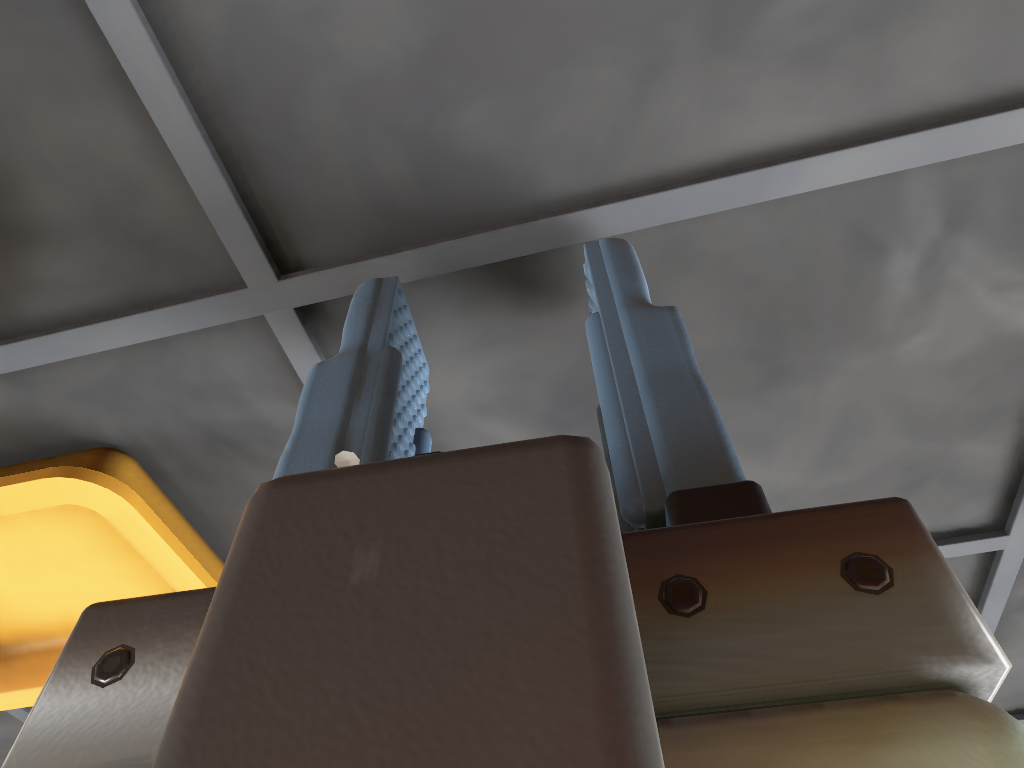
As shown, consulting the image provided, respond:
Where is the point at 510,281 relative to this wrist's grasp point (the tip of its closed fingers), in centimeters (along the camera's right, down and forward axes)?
(0.2, -0.8, 0.9)

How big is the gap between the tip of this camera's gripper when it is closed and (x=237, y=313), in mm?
65

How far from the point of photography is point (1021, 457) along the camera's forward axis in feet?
0.687

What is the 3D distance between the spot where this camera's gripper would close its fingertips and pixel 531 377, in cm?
3.3

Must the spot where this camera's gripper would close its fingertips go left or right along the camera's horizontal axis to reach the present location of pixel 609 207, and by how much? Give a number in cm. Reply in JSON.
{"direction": "right", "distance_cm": 2.4}

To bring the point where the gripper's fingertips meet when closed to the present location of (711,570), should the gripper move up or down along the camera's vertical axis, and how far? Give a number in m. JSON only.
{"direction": "down", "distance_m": 0.036}

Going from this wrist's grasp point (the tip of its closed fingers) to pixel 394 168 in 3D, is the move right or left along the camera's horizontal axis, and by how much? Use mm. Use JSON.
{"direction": "left", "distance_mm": 23}

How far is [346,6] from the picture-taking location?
0.420 ft

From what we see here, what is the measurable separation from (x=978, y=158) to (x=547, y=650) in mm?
161

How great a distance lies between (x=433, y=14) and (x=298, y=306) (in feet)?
0.238

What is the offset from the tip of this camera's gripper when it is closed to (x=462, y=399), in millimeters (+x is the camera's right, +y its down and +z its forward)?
(-11, 22, 33)

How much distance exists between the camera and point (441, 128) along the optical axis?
0.468 ft

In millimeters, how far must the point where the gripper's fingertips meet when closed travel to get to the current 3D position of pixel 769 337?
74

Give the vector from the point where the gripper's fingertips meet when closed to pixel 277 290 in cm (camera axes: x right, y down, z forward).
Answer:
(-5.4, -0.5, 0.4)

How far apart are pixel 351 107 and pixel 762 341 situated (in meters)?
0.117

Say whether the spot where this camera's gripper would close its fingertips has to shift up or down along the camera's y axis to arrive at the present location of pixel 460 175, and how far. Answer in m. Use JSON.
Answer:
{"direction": "up", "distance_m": 0.029}

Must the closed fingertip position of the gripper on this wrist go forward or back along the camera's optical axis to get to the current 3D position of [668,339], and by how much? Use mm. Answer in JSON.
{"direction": "back", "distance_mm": 43}

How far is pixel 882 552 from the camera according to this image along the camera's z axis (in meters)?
0.067

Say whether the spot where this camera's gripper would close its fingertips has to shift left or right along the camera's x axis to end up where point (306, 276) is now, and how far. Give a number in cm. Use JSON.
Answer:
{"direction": "left", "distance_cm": 4.6}

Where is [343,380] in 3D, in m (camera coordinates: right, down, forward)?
(-0.030, -0.001, 0.121)
